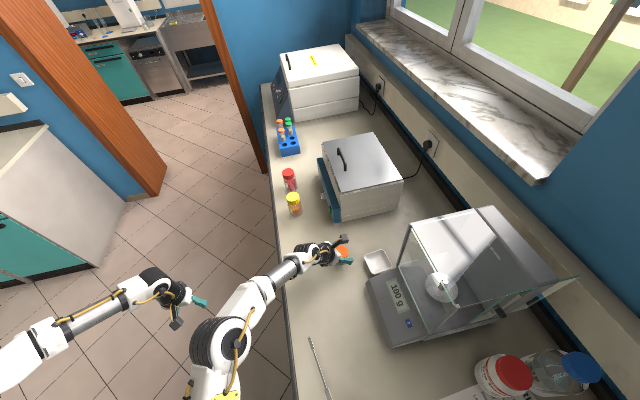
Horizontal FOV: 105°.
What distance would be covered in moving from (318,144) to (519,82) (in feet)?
2.852

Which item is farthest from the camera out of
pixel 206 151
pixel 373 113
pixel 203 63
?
pixel 203 63

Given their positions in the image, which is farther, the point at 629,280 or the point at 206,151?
the point at 206,151

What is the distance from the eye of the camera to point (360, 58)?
1.595m

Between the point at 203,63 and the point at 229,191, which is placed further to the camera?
the point at 203,63

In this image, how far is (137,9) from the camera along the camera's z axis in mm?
3507

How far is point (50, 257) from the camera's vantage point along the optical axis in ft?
5.944

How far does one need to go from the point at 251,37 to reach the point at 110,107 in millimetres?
1411

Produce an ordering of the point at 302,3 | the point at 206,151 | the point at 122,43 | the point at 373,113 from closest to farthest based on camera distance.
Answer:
the point at 373,113
the point at 302,3
the point at 206,151
the point at 122,43

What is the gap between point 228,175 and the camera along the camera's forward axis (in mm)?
2633

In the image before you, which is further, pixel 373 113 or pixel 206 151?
pixel 206 151

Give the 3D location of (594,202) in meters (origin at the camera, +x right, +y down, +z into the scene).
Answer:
(0.594, 0.005, 0.534)

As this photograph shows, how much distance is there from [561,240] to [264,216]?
195.1 centimetres

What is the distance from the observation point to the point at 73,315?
0.504 metres

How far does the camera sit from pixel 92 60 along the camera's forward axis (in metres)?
3.426

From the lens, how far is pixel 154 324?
1692mm

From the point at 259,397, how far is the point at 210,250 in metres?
1.109

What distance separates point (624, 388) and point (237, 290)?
2.731ft

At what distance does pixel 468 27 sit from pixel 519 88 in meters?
0.366

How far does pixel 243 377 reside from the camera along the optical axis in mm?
1449

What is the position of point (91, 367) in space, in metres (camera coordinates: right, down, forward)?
(-1.440, 1.056, 1.555)

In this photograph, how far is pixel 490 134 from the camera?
0.754 meters

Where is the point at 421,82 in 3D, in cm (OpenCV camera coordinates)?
(41.9, -48.6, 101.9)
